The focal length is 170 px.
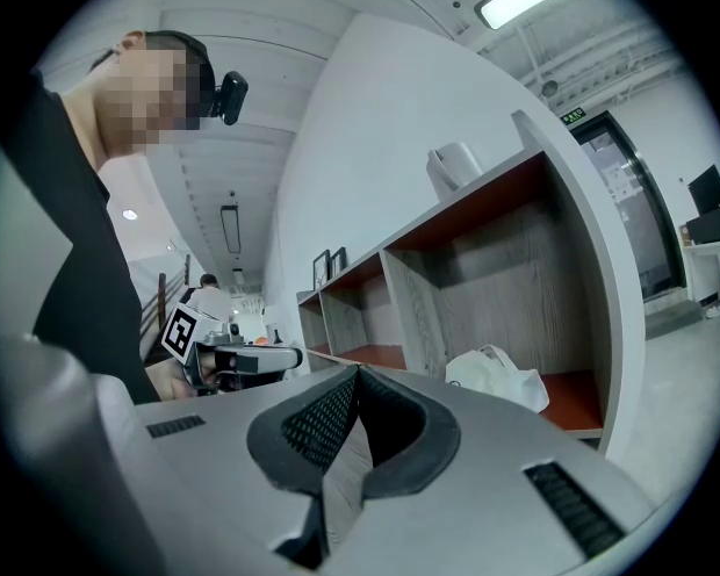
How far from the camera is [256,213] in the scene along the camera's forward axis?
2201mm

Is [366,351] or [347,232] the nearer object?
[366,351]

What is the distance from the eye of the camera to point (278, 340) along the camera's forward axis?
1571 millimetres

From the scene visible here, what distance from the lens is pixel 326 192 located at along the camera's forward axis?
0.748 meters

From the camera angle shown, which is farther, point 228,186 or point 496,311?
point 228,186

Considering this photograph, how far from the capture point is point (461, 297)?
0.304 metres

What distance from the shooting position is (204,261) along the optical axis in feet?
9.491

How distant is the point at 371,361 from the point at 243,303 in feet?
16.249

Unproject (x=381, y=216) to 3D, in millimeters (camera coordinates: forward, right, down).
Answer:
(471, 61, -202)

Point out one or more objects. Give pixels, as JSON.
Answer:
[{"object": "pack", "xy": [497, 375]}]

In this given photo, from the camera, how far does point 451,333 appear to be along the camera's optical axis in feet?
1.064

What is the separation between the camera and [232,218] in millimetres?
1724

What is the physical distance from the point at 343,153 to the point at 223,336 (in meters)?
0.744

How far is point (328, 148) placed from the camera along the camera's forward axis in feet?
2.353

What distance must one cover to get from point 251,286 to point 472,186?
5031 millimetres

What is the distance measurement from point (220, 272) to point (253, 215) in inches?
88.60

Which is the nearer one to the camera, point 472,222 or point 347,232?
point 472,222

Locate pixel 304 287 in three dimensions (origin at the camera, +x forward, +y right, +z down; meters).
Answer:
(1.095, -0.353, -0.003)
